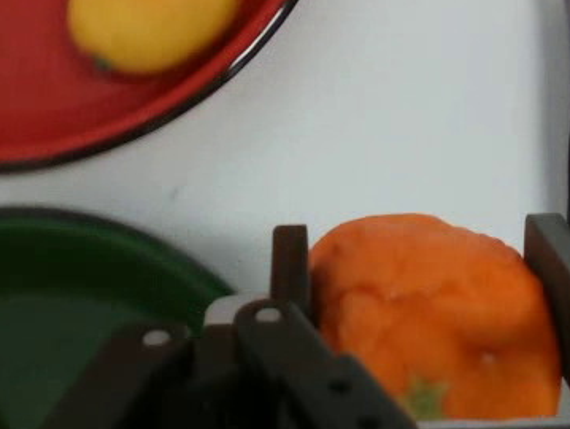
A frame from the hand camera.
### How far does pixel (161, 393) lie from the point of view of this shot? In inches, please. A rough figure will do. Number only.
5

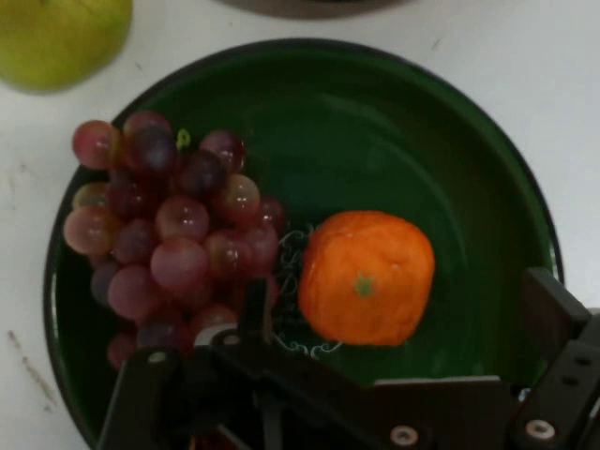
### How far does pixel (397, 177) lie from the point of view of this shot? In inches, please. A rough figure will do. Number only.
10

